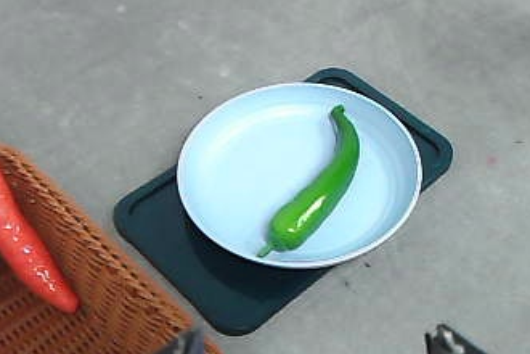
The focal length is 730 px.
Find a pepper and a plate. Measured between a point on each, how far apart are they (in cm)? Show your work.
Pepper: pixel (297, 219), depth ≈ 57.2 cm
Plate: pixel (265, 142), depth ≈ 65.0 cm
Gap across the image ≈ 7.4 cm
Depth gap = 65.0 − 57.2 = 7.8 cm
Straight-line distance = √(gap across the image² + depth gap²) = √(7.4² + 7.8²) = 10.8 cm
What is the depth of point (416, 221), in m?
0.60
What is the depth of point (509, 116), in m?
0.68
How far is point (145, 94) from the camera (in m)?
0.69
